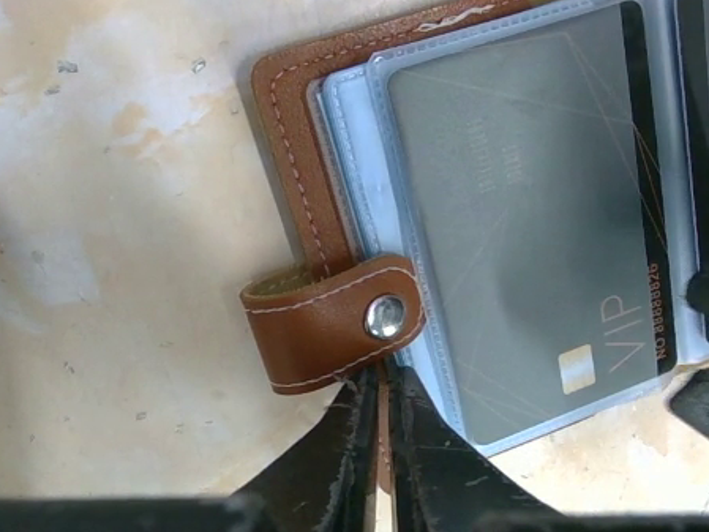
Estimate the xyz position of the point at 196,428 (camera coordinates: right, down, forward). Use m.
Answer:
(-0.034, 0.035, 0.147)

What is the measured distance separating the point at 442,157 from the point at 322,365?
4.8cm

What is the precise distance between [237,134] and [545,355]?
84 mm

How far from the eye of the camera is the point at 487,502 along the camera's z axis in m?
0.076

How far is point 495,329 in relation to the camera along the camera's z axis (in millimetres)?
150

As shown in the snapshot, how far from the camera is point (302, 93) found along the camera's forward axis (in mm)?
129

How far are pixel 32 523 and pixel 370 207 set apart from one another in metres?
0.107

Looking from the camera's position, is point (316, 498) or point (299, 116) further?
point (299, 116)

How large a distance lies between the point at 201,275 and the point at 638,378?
4.21 inches

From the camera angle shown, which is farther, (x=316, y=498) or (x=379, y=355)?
(x=379, y=355)

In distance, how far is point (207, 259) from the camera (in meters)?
0.138

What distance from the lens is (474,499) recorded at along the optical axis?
0.077m

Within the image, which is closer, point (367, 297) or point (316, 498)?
point (316, 498)

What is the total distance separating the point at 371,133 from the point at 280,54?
22 millimetres

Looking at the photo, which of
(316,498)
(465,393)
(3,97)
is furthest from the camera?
(465,393)

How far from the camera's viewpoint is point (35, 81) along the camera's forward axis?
0.122 m

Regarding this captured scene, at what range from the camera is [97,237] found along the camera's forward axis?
0.131m

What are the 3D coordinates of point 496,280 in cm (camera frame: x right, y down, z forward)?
(3.1, 0.3, 14.7)

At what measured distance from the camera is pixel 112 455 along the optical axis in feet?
0.471

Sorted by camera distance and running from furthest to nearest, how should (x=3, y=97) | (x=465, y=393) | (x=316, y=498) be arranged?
(x=465, y=393) → (x=3, y=97) → (x=316, y=498)

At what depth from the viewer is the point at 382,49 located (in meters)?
0.131

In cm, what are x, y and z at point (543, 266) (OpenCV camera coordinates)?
(4.2, 0.0, 14.9)
